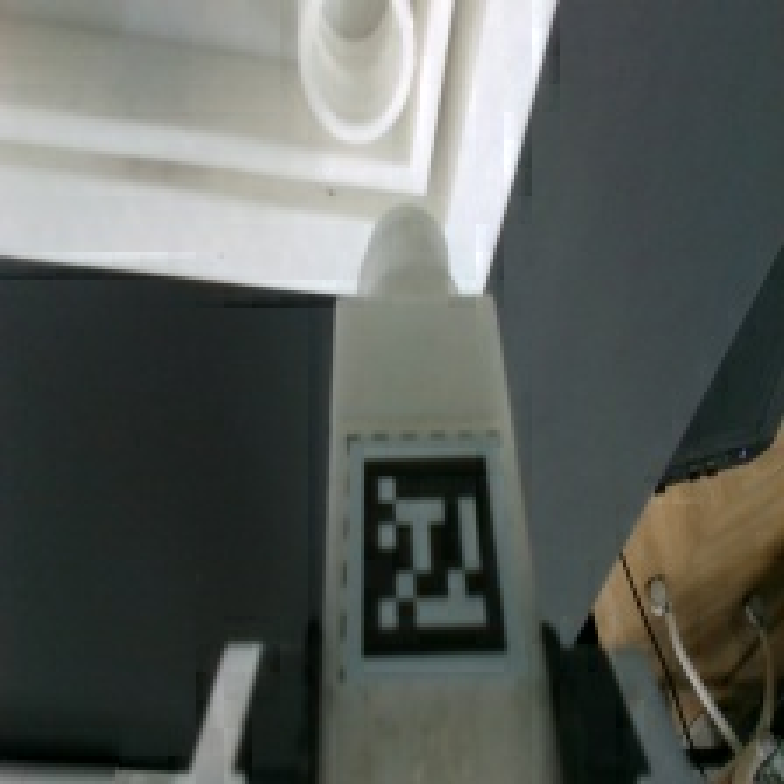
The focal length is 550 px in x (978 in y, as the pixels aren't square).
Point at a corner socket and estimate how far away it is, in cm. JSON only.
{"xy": [351, 54], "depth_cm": 17.2}
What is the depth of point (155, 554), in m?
0.30
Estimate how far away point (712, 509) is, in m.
1.66
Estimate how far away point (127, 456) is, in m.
0.26
